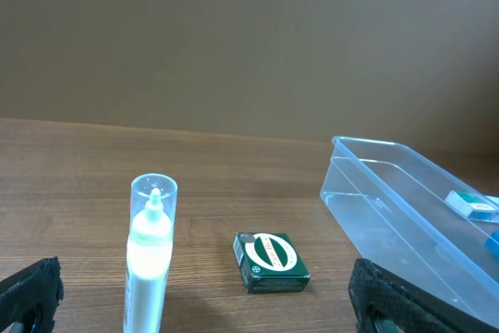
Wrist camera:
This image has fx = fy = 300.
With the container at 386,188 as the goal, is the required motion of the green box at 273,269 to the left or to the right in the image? right
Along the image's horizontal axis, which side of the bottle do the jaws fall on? right
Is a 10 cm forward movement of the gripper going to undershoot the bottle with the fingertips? no
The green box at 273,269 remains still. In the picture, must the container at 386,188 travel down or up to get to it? down
